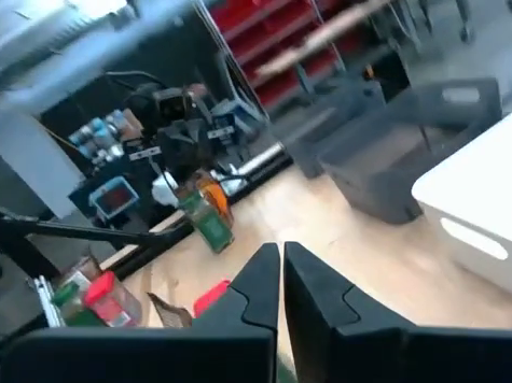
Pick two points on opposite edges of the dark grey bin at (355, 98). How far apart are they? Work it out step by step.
Actual span ≈ 19.6 cm
Edge pixels: (291, 155), (382, 93)
Span in pixels = √((382 - 291)² + (155 - 93)²) = 110 px
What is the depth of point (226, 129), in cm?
57.4
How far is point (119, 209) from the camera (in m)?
2.762
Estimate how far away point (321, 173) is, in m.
0.627
